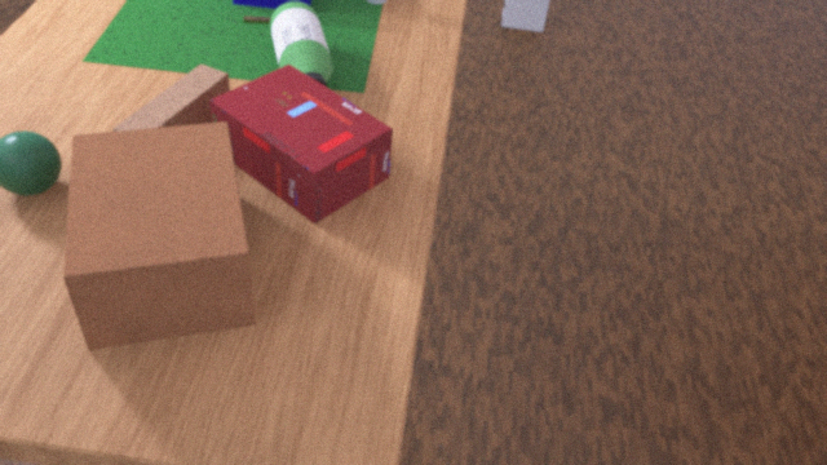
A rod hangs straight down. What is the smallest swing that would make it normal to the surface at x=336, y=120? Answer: about 0 degrees
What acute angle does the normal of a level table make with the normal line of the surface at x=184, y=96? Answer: about 1 degree
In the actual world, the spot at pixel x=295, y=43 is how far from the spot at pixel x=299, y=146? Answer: about 7.2 inches
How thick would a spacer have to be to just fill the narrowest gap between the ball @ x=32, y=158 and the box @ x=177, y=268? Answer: about 1.4 inches
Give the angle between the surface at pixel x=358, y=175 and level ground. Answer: about 90 degrees
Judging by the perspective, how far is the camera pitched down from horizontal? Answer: about 44 degrees
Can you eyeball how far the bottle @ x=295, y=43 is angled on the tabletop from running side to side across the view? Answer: about 76 degrees
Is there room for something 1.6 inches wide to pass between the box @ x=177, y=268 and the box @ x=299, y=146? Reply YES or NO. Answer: NO
